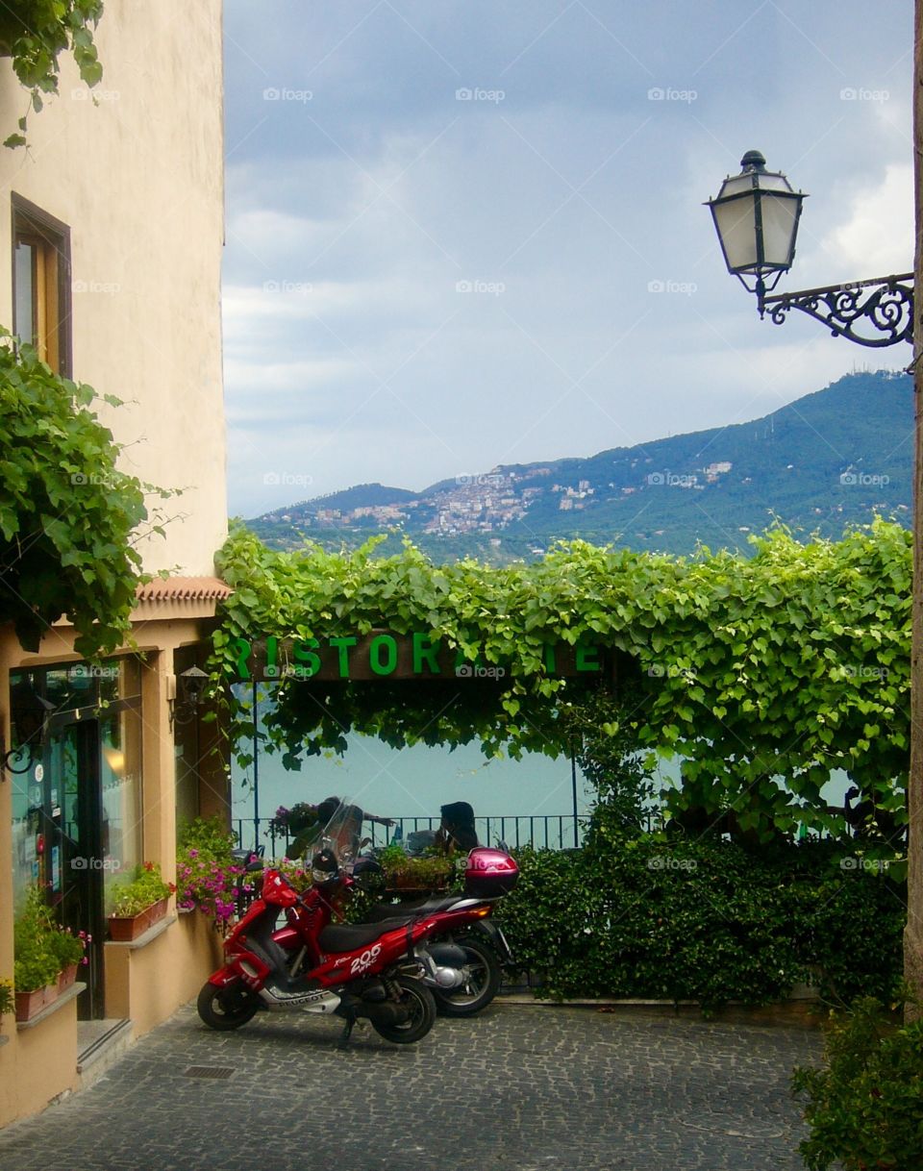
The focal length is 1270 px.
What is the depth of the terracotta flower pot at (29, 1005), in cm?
697.7
